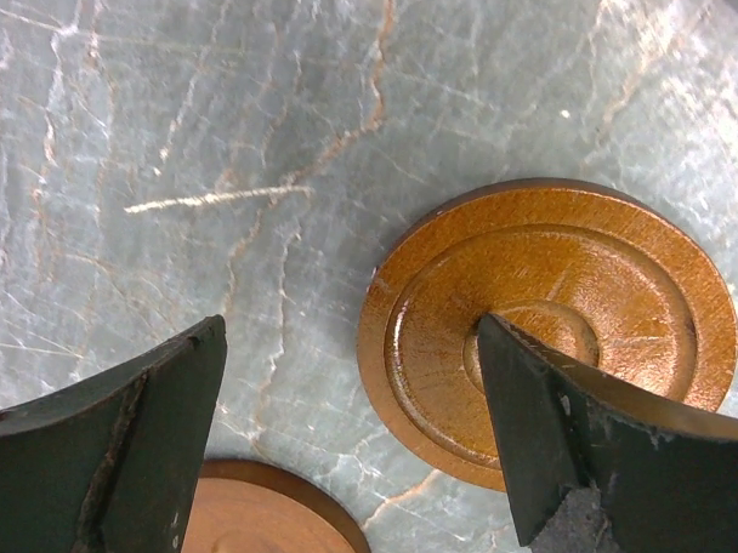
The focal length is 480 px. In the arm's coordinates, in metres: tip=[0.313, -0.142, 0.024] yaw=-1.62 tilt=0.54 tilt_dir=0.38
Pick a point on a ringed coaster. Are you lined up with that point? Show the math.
Ringed coaster: at (566, 258)
Spot straight below the gripper: (353, 323)
Error right in the picture ≈ 0.061 m
Error up in the picture ≈ 0.026 m
Picture right, in the arm's axes = (cos(yaw), sin(yaw)) = (cos(-1.62), sin(-1.62)) = (-0.049, -0.999)
Picture up, in the arm's axes = (-sin(yaw), cos(yaw)) = (0.999, -0.049)
Move = error right × picture right + error up × picture up = 0.061 × (-0.049, -0.999) + 0.026 × (0.999, -0.049) = (0.023, -0.062) m
New position = tip + move = (0.313, -0.142) + (0.023, -0.062) = (0.336, -0.204) m
Length of the move = √(0.023² + (-0.062)²) = 0.066 m
Lined up (within 0.02 m)? 0.066 ≥ 0.02, so no
